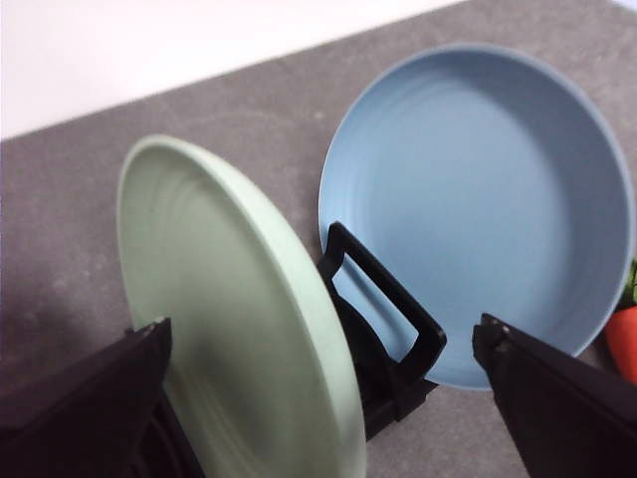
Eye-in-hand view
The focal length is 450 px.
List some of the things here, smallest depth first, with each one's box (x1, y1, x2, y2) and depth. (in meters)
light green plate: [117, 135, 365, 478], 0.199 m
blue plate: [319, 46, 633, 388], 0.276 m

